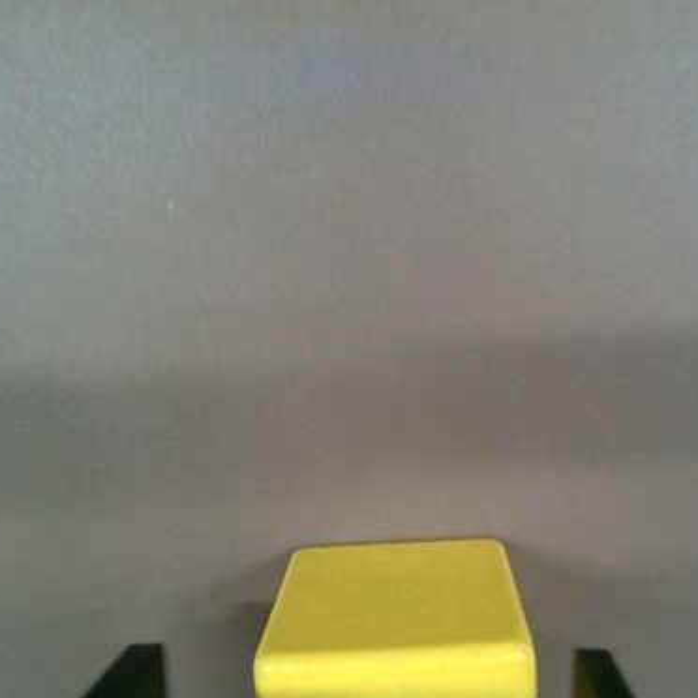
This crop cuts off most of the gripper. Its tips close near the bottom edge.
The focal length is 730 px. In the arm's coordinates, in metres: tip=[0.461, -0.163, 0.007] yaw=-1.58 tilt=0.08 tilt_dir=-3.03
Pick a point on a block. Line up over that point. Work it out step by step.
Block: at (398, 678)
Going straight down, the gripper lands at: (377, 670)
Error right in the image ~ 0.006 m
Error up in the image ~ 0.017 m
Image right, in the arm's axes = (cos(yaw), sin(yaw)) = (cos(-1.58), sin(-1.58)) = (-0.009, -1.000)
Image up, in the arm's axes = (-sin(yaw), cos(yaw)) = (1.000, -0.009)
Move = error right * image right + error up * image up = 0.006 * (-0.009, -1.000) + 0.017 * (1.000, -0.009) = (0.017, -0.006) m
Target = tip + move = (0.461, -0.163) + (0.017, -0.006) = (0.478, -0.169) m
Distance to move = sqrt(0.017**2 + (-0.006)**2) = 0.018 m
Already lined up (within 0.02 m)? 0.018 < 0.02, so yes
